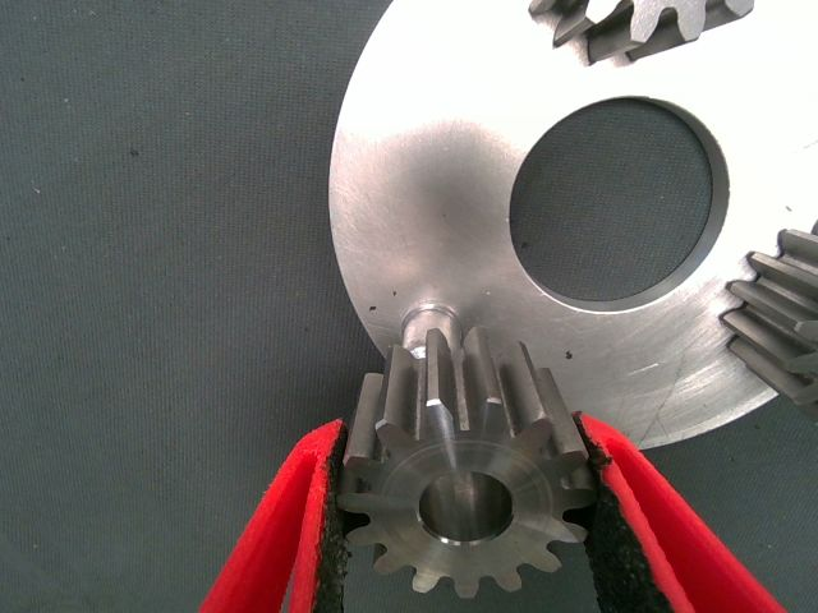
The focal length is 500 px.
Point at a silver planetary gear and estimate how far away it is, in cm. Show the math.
Location: (467, 456)
Endpoints: (346, 447), (591, 477)
Span in the image = sqrt((591 - 346)^2 + (477 - 447)^2) = 247 px
Physical span: about 4.0 cm
Depth = focal length * physical span / span in the image = 500 * 4.0 / 247 = 8.1 cm
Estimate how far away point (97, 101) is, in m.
0.120
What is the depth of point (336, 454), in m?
0.084
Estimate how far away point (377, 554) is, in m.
0.088
